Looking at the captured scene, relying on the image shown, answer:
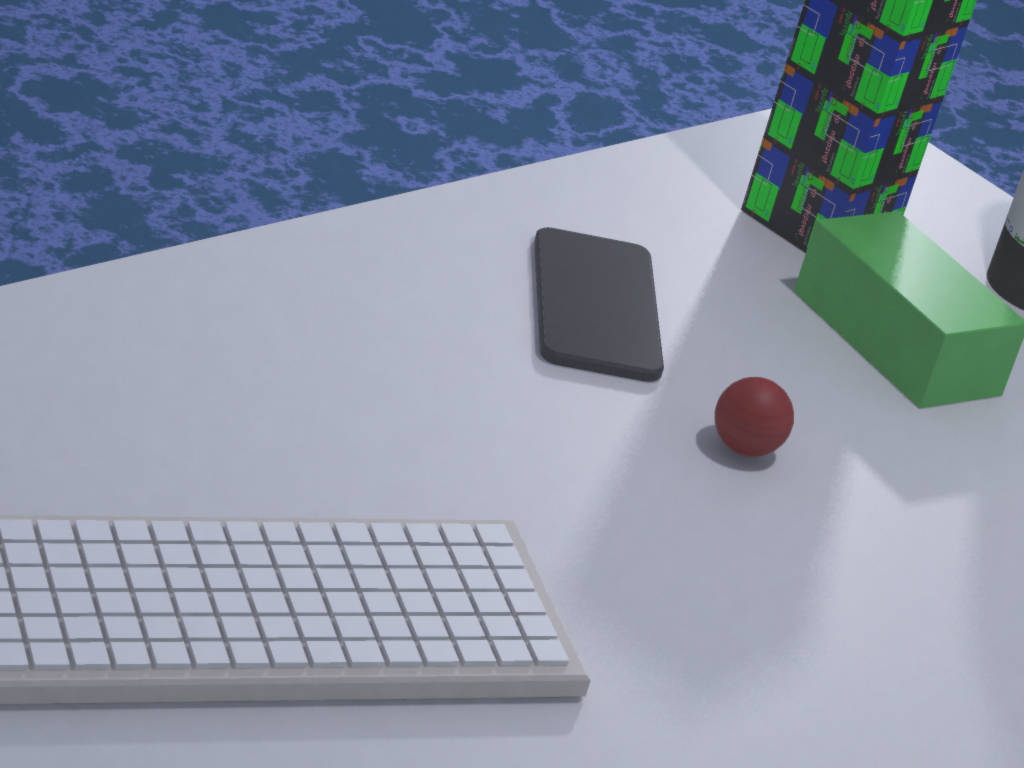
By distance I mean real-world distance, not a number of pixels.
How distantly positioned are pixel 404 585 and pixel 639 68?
229.8 centimetres

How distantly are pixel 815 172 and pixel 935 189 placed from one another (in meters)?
0.173

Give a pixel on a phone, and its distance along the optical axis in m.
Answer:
(597,305), 1.773 m

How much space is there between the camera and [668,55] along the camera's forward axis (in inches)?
148.16

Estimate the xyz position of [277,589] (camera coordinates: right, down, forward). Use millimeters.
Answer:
(-114, 100, 1451)

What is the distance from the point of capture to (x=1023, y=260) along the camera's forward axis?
1898 millimetres

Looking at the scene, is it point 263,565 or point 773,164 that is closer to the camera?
point 263,565

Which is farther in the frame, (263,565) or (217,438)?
(217,438)

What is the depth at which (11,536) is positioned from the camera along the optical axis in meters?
1.437

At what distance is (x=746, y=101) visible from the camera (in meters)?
3.701

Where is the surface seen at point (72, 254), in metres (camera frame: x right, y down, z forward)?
(-0.446, -0.131, 3.031)

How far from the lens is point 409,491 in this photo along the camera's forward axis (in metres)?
1.578

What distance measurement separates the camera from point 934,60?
1854 millimetres

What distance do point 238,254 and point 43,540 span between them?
345 mm

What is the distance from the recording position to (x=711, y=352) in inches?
69.82

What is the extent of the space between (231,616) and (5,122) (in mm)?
1895

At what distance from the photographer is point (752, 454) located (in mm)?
1671

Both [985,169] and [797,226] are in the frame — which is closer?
[797,226]
